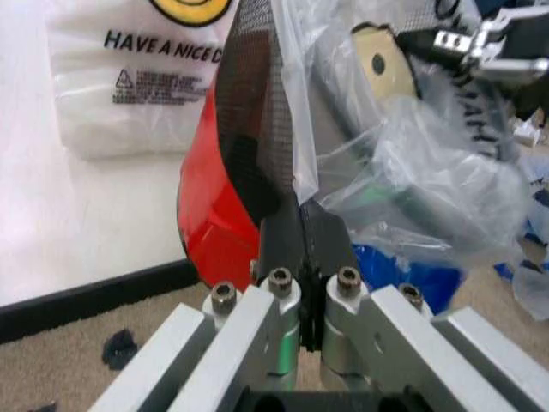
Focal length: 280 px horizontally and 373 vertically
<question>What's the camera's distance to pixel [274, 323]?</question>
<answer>It's roughly 7.6 cm from the lens.</answer>
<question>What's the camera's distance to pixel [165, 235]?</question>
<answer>It's roughly 50.4 cm from the lens.</answer>
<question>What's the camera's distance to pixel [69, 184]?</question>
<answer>It's roughly 39.2 cm from the lens.</answer>
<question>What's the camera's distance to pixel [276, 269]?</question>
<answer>It's roughly 8.7 cm from the lens.</answer>
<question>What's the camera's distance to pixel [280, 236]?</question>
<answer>It's roughly 10.6 cm from the lens.</answer>
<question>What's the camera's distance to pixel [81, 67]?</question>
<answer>It's roughly 33.2 cm from the lens.</answer>
